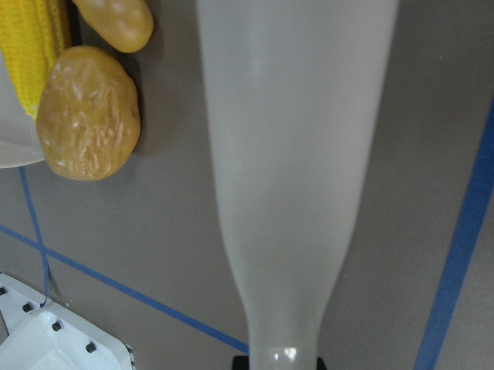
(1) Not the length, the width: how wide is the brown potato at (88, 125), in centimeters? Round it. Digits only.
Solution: 6
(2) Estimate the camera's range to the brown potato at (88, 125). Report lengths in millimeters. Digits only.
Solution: 218
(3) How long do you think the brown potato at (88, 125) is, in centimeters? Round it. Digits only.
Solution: 9
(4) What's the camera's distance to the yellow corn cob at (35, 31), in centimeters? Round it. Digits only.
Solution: 23
